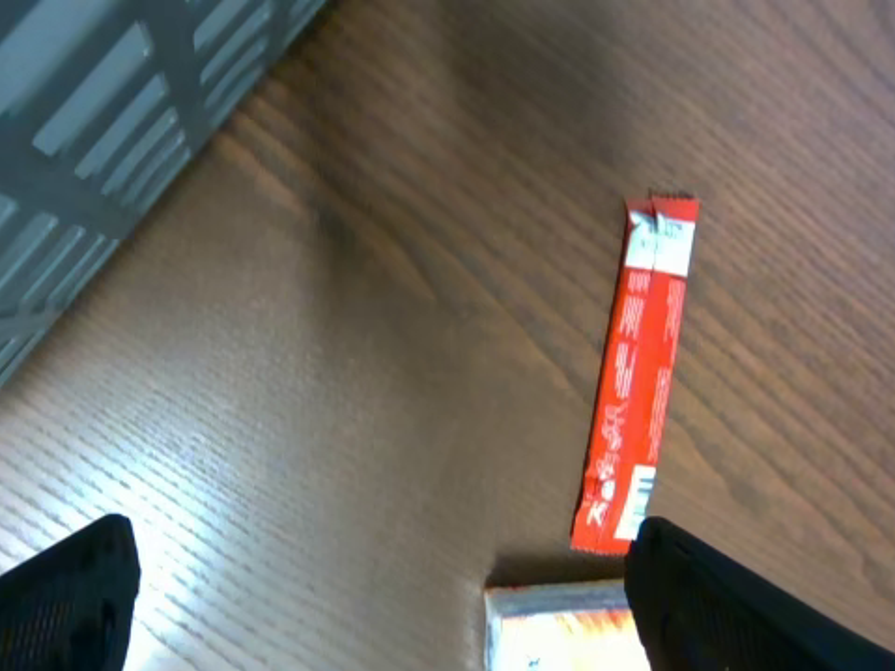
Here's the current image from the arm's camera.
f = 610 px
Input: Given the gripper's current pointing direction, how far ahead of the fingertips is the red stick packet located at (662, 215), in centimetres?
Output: About 18.9 cm.
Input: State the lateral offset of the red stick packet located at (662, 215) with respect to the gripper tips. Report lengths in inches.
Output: Right 4.9 in.
